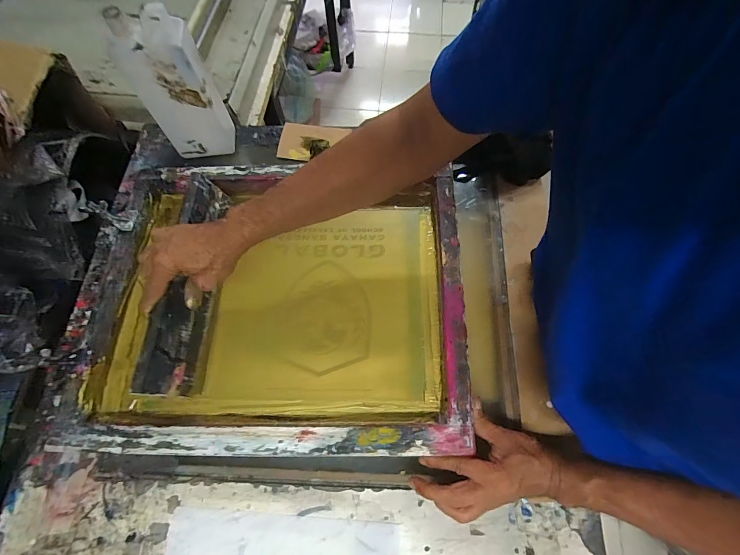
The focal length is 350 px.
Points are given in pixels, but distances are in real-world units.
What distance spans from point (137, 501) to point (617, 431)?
0.527 metres

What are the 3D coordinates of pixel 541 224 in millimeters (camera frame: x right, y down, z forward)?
(275, -86, 556)

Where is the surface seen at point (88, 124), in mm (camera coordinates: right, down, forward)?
(-519, -282, 640)

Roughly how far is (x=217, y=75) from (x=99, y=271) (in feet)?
1.431

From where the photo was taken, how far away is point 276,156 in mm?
610

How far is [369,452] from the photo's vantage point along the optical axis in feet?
1.275

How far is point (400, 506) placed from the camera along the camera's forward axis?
1.374ft

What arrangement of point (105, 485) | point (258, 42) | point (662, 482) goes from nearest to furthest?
point (662, 482) → point (105, 485) → point (258, 42)

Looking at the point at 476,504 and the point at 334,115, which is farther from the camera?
the point at 334,115

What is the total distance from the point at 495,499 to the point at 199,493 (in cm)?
34.7

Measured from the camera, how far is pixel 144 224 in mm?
522

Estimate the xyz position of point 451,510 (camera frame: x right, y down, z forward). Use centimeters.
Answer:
(8.8, 25.2, 37.5)

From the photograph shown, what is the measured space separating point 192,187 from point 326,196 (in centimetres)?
20.6

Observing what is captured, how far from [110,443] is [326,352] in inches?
10.49

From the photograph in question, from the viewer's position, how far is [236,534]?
0.405 meters

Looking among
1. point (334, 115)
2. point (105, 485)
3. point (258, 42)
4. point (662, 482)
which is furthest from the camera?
point (334, 115)

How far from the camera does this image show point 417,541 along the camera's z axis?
405 mm

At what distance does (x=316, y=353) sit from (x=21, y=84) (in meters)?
0.601

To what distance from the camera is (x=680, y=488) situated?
31.8cm

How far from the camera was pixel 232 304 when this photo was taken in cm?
50.1

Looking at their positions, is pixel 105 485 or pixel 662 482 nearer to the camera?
pixel 662 482

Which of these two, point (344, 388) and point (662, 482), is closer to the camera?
point (662, 482)

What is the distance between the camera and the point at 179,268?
1.257 feet
